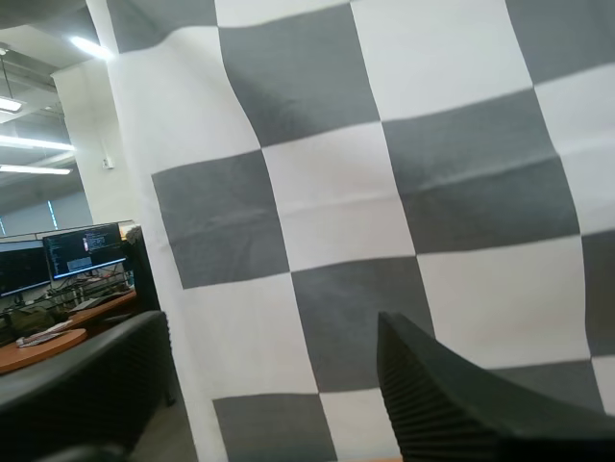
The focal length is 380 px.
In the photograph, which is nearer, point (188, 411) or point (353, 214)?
point (353, 214)

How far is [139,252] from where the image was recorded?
122.29 inches

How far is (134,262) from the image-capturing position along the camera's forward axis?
123.00 inches

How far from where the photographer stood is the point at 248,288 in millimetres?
481

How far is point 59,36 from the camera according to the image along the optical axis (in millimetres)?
3680

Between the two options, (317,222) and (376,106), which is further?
(317,222)

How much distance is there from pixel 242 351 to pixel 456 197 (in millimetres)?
330

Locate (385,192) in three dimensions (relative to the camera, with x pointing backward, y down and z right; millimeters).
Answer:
(-406, -40, 77)

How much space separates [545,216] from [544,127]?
0.287 feet

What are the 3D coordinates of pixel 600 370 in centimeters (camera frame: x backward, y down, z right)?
(-40.2, 15.2, 31.1)

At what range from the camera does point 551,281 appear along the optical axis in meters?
0.381

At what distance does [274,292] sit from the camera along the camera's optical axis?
1.551ft

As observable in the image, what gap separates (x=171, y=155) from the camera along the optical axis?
0.479 metres

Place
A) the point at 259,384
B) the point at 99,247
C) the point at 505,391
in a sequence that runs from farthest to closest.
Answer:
the point at 99,247
the point at 259,384
the point at 505,391

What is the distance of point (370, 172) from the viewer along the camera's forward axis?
40.8cm

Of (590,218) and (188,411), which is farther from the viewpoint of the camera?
(188,411)

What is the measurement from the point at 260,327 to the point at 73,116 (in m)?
5.338

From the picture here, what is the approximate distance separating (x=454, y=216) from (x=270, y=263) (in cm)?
22.3

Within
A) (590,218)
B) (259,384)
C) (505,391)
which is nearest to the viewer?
(505,391)

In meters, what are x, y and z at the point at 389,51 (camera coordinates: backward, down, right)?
(-0.405, -0.195, 0.082)

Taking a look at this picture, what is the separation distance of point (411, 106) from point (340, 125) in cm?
7.8

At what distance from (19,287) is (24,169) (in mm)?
2964

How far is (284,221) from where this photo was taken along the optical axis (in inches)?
17.96
